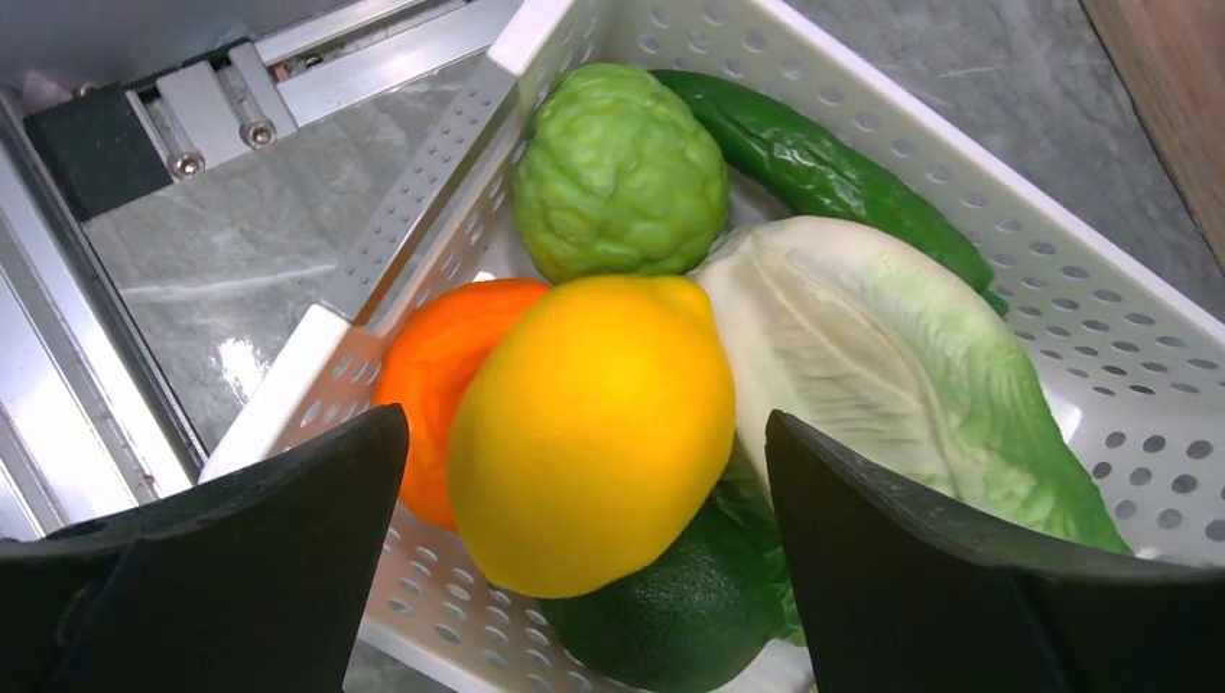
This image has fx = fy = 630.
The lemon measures 0.072 metres across.
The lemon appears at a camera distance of 0.142 metres.
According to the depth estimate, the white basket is 0.227 metres from the camera.
